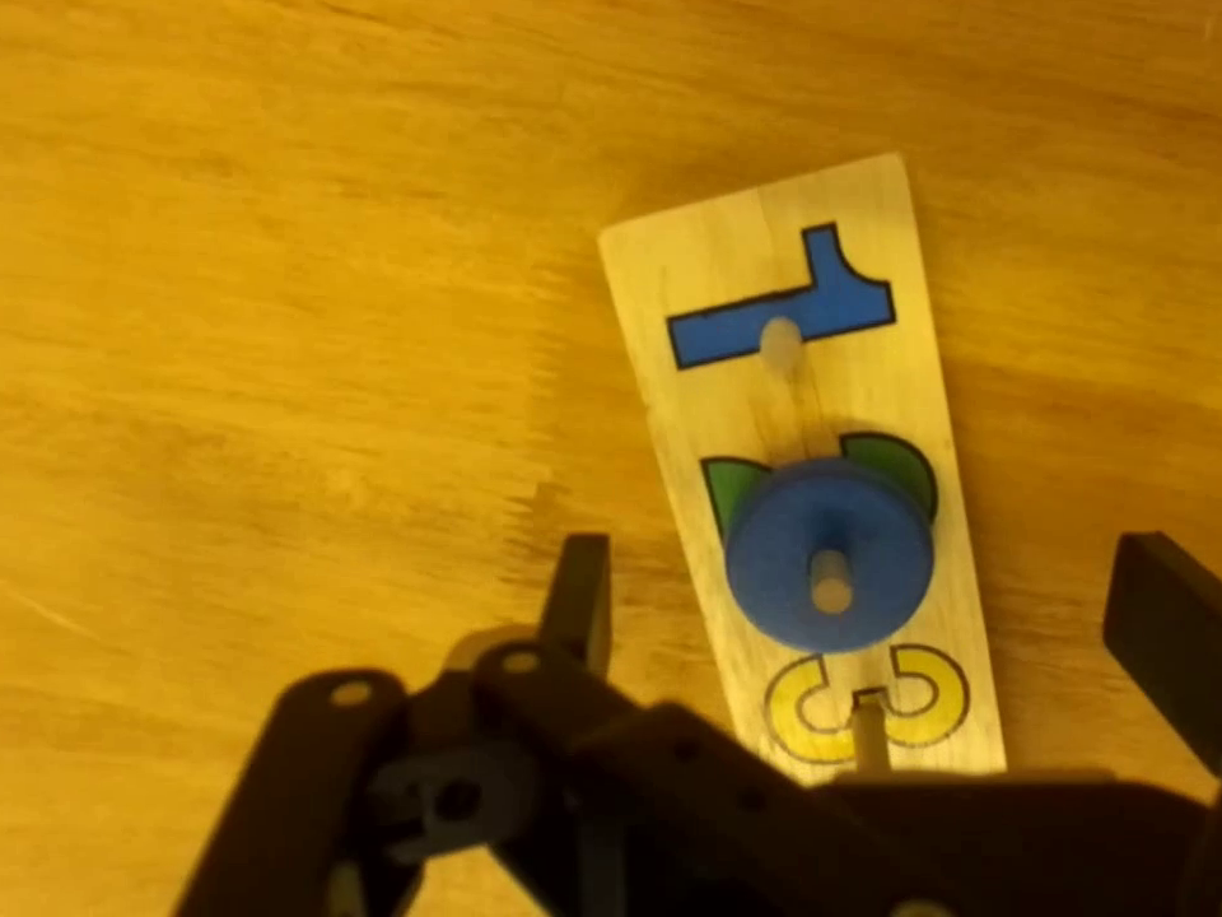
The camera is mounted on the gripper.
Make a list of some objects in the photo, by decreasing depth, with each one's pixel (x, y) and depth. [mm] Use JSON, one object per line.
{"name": "wooden number peg board", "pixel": [780, 338], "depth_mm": 172}
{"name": "blue wooden disc", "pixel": [801, 510], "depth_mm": 171}

